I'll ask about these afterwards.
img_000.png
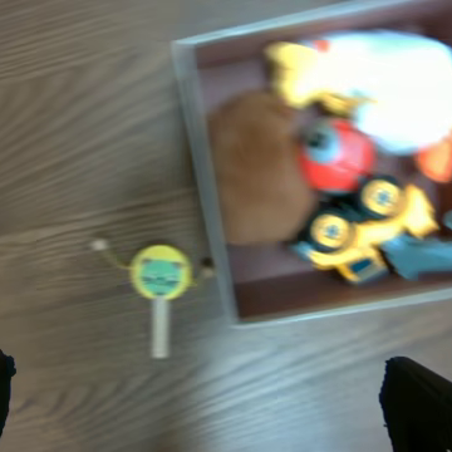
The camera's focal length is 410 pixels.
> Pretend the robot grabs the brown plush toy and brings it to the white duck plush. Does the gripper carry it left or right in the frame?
right
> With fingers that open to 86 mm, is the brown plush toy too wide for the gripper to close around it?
no
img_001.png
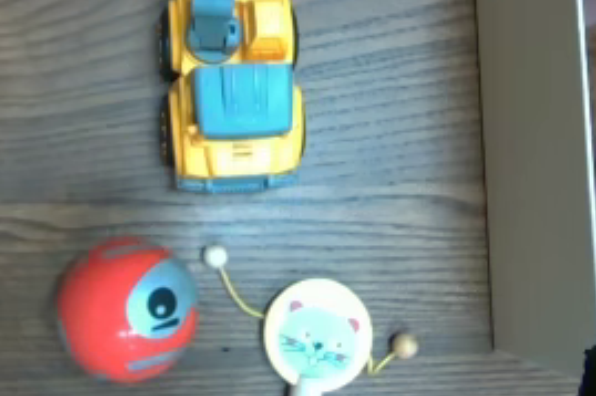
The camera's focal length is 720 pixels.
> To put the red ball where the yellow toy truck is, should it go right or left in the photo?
right
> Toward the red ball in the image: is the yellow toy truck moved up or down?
down
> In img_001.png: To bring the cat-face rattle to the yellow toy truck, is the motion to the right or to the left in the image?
left
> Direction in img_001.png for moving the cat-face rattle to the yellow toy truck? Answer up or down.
up
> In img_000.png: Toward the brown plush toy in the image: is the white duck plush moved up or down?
down
